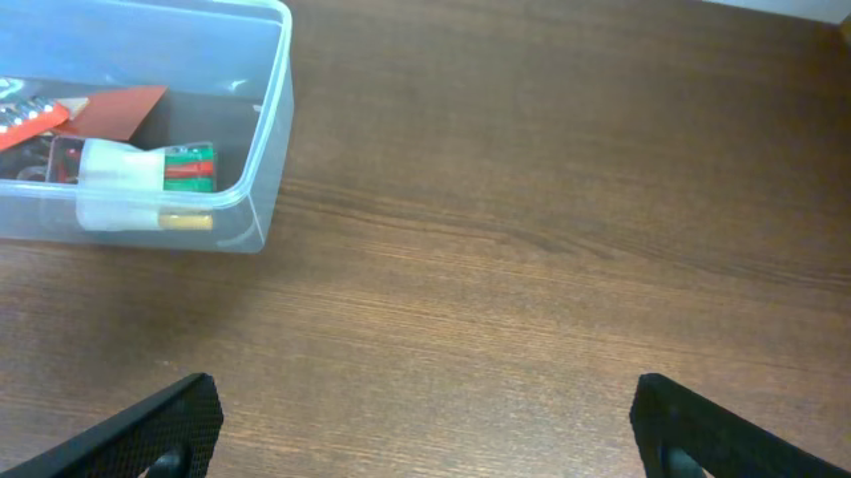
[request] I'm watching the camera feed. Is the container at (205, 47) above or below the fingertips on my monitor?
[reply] above
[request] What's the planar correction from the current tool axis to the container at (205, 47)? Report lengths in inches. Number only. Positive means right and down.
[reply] -7.3, -2.7
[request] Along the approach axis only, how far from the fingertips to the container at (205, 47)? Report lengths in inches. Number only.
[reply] 12.7
